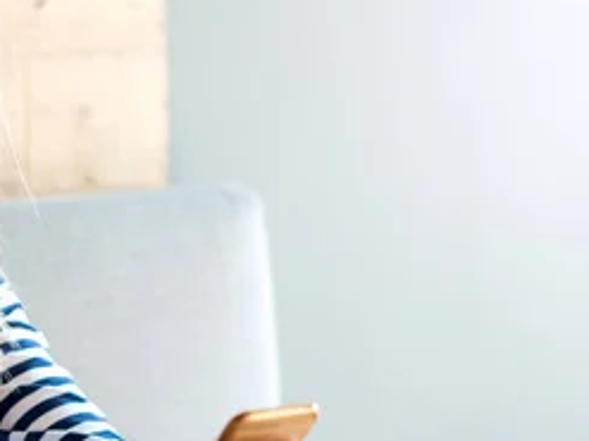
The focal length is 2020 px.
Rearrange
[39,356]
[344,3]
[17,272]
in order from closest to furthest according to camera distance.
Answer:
[39,356] < [17,272] < [344,3]

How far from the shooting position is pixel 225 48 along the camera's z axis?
280 centimetres

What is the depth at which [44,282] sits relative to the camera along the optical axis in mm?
2269

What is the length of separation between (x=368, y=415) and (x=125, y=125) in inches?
24.9

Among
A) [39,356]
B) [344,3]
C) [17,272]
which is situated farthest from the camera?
[344,3]

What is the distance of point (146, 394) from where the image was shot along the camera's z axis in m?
2.38

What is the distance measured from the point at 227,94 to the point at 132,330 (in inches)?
21.3

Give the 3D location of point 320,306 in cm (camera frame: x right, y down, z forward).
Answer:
(4, 12, 294)

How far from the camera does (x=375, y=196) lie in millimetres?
2999

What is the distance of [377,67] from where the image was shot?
2986 mm

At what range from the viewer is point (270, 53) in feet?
9.34

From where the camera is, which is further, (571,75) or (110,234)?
(571,75)

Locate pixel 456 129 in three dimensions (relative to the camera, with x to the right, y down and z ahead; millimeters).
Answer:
(244, -137, 3098)

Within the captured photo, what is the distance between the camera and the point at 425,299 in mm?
3085

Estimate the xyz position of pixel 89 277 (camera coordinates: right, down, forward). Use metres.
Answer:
(-0.24, 0.07, 2.33)

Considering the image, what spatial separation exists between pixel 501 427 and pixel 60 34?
105 cm

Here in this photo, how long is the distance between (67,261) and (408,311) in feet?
2.88

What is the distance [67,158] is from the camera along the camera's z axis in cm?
259

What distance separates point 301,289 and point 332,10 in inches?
15.8

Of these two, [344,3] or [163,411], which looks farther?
[344,3]

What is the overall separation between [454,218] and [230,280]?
0.69 m

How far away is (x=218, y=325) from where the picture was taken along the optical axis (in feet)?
8.13

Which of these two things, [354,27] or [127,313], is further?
[354,27]
